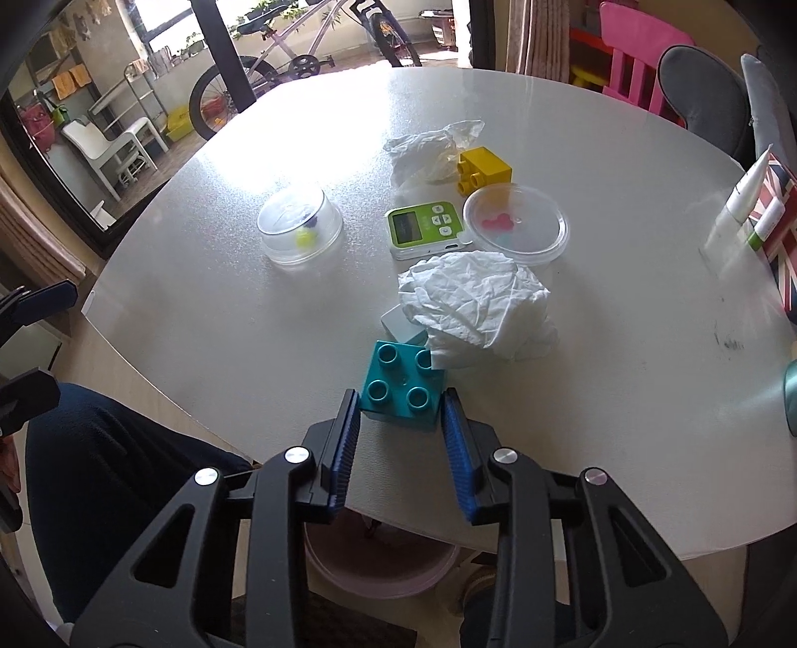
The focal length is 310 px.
1. Let's figure out how wide the teal block is.
3.1 cm.
